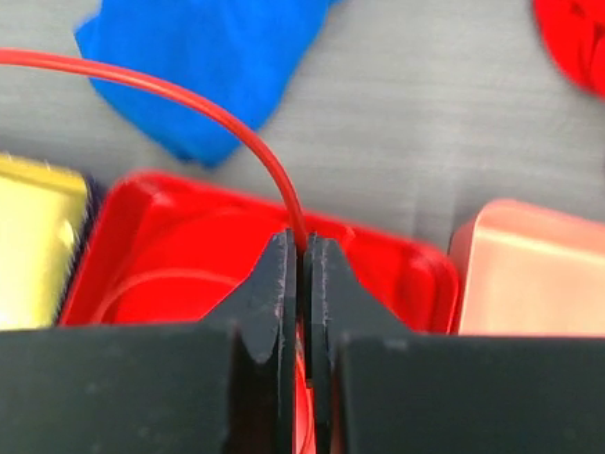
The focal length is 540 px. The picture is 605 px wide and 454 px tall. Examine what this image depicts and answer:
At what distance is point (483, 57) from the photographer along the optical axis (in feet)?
1.109

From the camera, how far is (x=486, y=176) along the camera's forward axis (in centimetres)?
32.7

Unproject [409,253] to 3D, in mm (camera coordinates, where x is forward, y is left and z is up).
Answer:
(319, -63, -16)

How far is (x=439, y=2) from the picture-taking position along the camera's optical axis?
1.130 feet

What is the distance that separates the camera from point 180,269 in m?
0.326

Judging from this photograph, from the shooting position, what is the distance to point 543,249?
31.8 cm

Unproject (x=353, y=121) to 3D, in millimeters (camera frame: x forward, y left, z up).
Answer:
(336, -32, 67)

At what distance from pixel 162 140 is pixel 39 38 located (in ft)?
0.397

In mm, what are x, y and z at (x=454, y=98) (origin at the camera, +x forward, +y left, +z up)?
(335, -96, 81)

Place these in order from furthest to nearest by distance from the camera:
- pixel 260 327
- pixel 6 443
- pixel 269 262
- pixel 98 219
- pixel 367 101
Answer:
pixel 367 101 → pixel 98 219 → pixel 269 262 → pixel 260 327 → pixel 6 443

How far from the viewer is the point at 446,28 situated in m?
0.342

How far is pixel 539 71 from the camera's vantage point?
33.5 centimetres

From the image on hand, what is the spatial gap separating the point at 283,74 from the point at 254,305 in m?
0.249

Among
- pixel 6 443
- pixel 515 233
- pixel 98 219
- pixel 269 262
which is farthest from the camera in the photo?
pixel 515 233

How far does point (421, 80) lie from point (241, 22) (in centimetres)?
11.8

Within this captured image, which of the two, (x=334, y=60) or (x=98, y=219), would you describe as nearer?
(x=98, y=219)

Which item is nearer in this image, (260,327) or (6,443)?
(6,443)

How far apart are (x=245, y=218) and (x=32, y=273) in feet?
0.425

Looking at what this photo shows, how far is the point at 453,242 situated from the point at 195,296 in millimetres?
153

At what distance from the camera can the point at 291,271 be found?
0.114 meters

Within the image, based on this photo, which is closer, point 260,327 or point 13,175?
point 260,327

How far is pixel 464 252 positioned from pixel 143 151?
202 millimetres

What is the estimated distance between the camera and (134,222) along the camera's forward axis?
1.062ft
